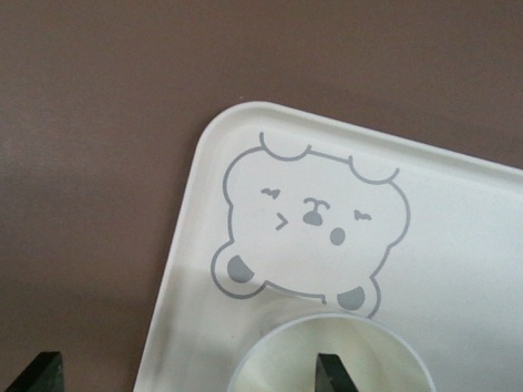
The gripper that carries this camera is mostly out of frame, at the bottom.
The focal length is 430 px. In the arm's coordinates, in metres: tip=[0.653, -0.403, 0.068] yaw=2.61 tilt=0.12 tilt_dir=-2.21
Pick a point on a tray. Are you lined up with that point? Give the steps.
Tray: pixel (313, 213)
Going straight down, the gripper lands at: (195, 334)
Gap right in the picture ~ 0.064 m
Gap up in the picture ~ 0.064 m
Picture right, in the arm's axes = (cos(yaw), sin(yaw)) = (cos(2.61), sin(2.61)) = (-0.862, 0.507)
Picture up, in the arm's axes = (-sin(yaw), cos(yaw)) = (-0.507, -0.862)
Move = gap right * picture right + gap up * picture up = 0.064 * (-0.862, 0.507) + 0.064 * (-0.507, -0.862) = (-0.088, -0.023) m
New position = tip + move = (0.653, -0.403) + (-0.088, -0.023) = (0.565, -0.426) m
Length of the move = sqrt((-0.088)**2 + (-0.023)**2) = 0.091 m
Lined up (within 0.02 m)? 0.091 >= 0.02, so no
